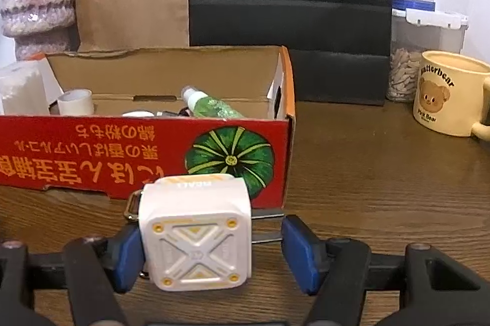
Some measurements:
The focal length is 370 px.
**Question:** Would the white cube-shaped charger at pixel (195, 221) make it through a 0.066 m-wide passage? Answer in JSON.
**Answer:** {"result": true}

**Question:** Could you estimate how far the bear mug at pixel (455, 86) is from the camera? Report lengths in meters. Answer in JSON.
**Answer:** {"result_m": 0.333}

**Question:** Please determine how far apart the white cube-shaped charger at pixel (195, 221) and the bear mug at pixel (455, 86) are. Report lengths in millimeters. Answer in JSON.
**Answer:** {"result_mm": 343}

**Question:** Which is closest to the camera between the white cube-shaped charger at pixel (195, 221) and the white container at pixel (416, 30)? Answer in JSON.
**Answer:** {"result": "white cube-shaped charger"}

